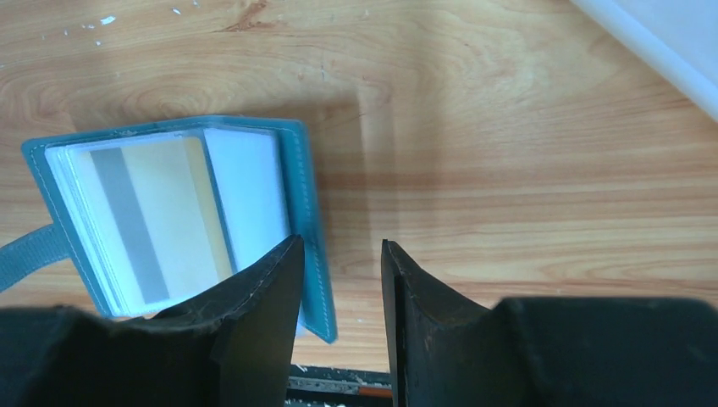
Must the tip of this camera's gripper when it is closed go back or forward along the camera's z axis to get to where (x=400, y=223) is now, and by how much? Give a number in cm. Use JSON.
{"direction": "forward", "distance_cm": 3.2}

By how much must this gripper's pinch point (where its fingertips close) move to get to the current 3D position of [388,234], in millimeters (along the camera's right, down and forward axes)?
(23, -1, 36)

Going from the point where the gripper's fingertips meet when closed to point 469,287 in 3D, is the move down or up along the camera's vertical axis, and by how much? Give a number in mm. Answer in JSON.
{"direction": "down", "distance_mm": 27}

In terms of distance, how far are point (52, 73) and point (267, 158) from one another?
141 mm

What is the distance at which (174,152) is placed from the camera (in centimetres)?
16.2

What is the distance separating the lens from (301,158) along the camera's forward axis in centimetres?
13.9

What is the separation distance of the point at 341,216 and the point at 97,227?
0.115m

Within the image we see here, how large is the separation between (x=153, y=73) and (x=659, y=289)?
0.863 ft

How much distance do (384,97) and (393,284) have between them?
0.091m

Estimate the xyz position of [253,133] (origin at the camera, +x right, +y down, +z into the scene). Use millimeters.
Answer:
(-41, -27, 146)

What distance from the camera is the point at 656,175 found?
14.9 cm

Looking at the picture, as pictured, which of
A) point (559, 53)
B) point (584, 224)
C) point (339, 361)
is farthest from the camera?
point (339, 361)

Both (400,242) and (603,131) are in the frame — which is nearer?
(603,131)

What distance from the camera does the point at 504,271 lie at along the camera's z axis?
0.590ft

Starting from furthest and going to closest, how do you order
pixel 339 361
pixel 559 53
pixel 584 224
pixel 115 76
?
pixel 339 361 → pixel 115 76 → pixel 584 224 → pixel 559 53

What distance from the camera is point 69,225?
0.547ft

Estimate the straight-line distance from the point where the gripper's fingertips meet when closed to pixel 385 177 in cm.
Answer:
4.3

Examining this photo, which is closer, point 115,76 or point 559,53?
point 559,53

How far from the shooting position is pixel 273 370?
0.320 feet

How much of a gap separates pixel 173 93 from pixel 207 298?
5.34 inches

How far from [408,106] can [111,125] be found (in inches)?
6.28

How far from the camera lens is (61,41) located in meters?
0.182

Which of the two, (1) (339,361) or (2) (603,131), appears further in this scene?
(1) (339,361)

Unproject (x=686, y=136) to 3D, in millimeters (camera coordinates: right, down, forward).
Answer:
(130, -26, 142)

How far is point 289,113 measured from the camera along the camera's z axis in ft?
0.563

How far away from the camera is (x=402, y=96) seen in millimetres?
158

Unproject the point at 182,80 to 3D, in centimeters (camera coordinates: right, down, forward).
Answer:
(-8.5, -5.9, 17.7)
